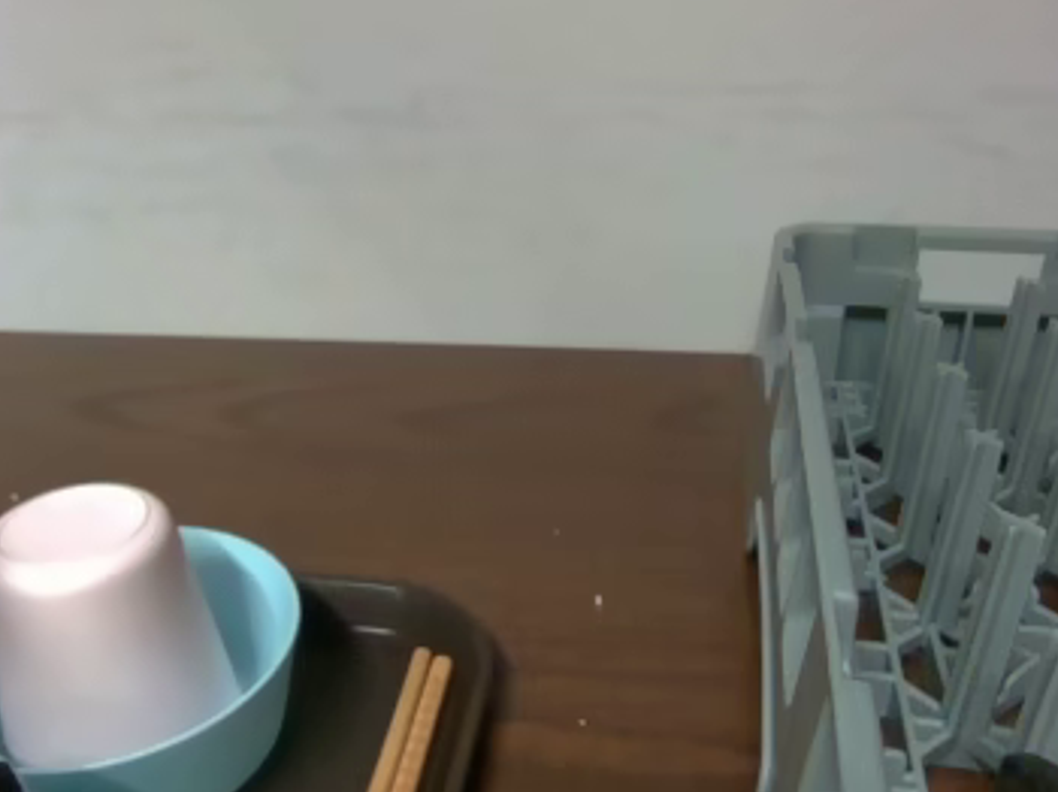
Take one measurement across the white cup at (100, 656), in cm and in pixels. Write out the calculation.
True size ≈ 8.2 cm
Opposite edges: (42, 494), (134, 750)
Size in pixels = sqrt((134 - 42)^2 + (750 - 494)^2) = 272 px
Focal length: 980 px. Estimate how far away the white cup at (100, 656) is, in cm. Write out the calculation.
Depth = focal length * true size / size in pixels = 980 * 8.2 / 272 = 29.5 cm
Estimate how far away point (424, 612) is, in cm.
37.6
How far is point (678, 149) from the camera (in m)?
0.55
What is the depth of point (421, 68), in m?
0.55
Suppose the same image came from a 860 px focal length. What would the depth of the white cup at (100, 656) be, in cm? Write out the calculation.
Depth = focal length * true size / size in pixels = 860 * 8.2 / 272 = 25.9 cm
